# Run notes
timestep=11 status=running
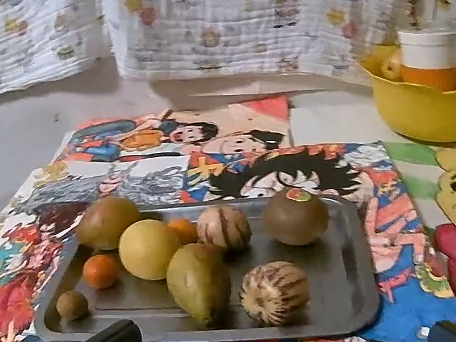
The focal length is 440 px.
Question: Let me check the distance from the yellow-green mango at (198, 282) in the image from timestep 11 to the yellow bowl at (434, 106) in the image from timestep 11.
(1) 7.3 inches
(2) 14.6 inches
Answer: 2

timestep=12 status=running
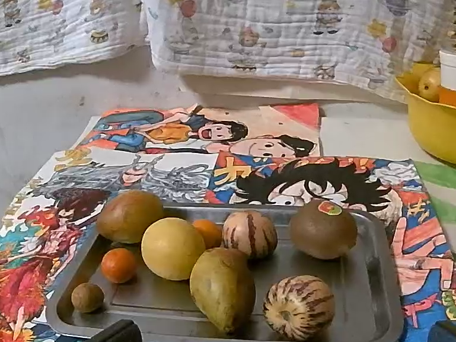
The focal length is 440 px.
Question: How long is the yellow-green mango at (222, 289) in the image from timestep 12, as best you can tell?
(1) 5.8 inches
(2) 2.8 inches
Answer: 2

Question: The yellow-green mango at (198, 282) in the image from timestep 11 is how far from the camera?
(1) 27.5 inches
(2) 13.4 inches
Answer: 2

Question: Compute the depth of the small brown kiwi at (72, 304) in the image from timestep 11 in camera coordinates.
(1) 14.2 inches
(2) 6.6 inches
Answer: 1

